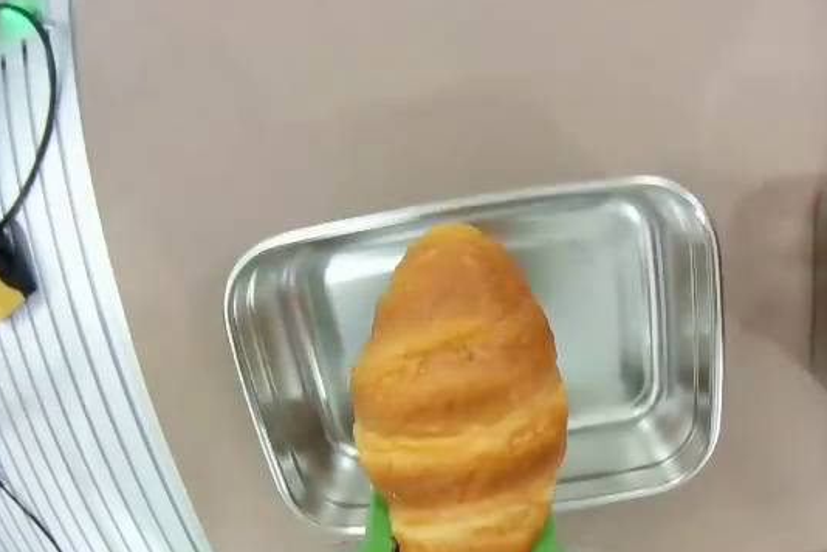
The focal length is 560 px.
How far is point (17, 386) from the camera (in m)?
0.434
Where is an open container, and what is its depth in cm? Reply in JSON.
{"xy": [641, 281], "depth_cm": 24.2}
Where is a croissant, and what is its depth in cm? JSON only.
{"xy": [459, 422], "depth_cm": 10.6}
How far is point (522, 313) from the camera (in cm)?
11.0
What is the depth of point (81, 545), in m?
0.499
